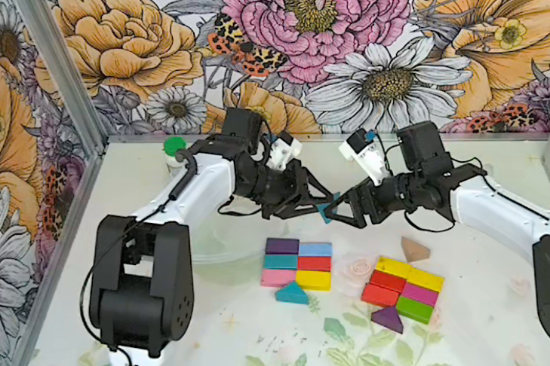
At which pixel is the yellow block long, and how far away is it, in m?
(398, 268), 1.024 m
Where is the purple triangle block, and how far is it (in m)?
(388, 316), 0.945 m
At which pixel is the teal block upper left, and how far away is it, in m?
(293, 292), 0.987 m
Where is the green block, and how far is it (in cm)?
(419, 311), 97.6 cm
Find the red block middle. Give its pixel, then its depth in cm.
(371, 293), 98.9 cm
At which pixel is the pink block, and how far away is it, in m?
(272, 279), 1.007 m
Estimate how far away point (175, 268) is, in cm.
58.5
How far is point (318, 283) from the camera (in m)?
1.008
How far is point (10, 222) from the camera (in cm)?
96.2
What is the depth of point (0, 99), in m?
0.943
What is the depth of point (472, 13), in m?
1.052
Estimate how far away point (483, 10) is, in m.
1.048
